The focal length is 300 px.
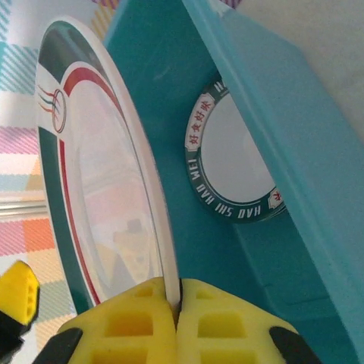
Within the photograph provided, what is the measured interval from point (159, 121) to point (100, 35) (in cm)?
13.7

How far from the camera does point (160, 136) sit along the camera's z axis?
400 millimetres

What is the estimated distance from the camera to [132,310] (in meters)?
0.071

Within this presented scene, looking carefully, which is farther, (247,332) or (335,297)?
(335,297)

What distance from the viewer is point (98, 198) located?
165 mm

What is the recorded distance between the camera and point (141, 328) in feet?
0.233

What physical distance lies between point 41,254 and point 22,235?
69 millimetres

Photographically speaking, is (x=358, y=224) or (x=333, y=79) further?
(x=333, y=79)

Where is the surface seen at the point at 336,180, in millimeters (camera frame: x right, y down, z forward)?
(90, -1, 176)

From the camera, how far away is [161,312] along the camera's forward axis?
0.228 ft

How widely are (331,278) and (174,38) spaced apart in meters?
0.284

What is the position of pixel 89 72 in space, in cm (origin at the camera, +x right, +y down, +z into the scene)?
(-4.0, -4.7, 12.6)

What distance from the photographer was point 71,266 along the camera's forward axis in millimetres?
204

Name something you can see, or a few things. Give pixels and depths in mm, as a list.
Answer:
- held plate (105, 189): 156 mm

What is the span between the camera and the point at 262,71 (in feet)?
0.623

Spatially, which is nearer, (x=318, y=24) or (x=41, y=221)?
(x=318, y=24)

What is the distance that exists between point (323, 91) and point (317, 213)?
203 millimetres

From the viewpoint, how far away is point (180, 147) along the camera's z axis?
1.354 feet
